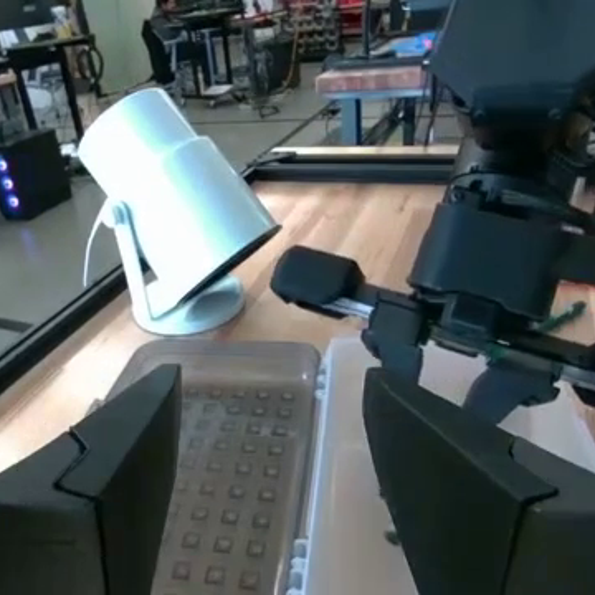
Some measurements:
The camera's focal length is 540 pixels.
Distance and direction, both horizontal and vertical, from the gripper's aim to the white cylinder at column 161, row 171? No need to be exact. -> left 6 cm / up 1 cm
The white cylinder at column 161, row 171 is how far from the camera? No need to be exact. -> approx. 40 cm
